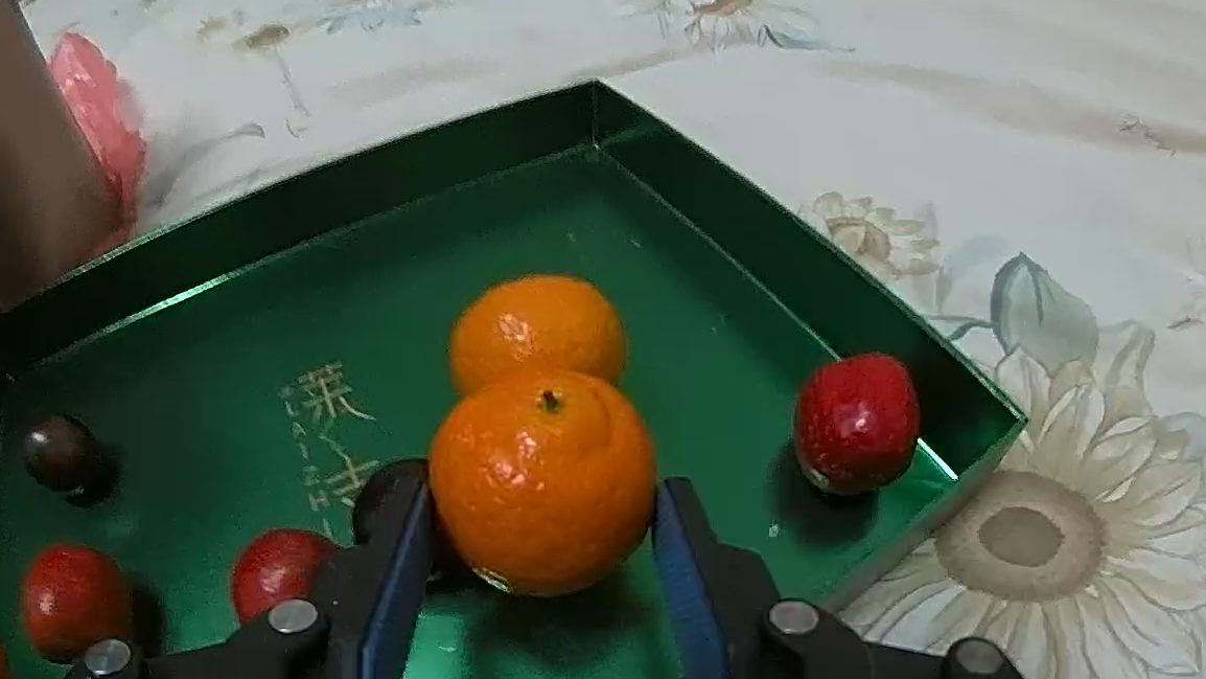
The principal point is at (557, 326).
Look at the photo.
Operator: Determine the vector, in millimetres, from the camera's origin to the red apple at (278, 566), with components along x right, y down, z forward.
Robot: -55, 50, 118
